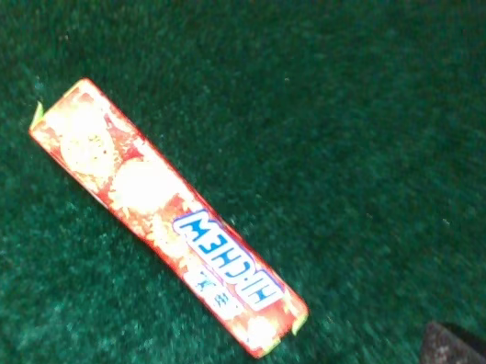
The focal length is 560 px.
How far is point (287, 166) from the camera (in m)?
0.233
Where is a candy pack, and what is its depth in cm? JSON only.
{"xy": [170, 216], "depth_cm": 21.0}
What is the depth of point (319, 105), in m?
0.231
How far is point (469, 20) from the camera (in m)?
0.233
